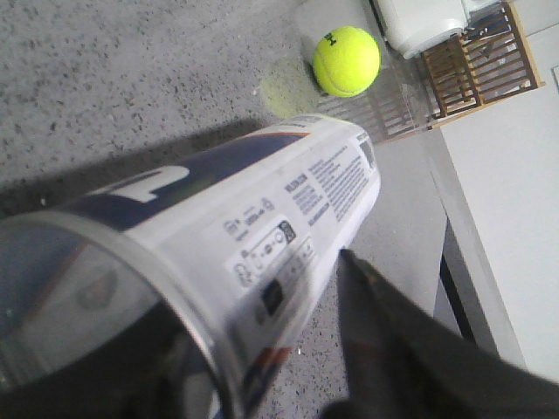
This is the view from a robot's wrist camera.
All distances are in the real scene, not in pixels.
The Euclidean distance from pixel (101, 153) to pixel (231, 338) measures 10.7 cm.
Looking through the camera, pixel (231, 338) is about 9.0 cm away.
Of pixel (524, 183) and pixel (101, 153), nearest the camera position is pixel (101, 153).
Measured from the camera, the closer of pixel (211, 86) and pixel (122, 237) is pixel (122, 237).
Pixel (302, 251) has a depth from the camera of 13.0 cm.
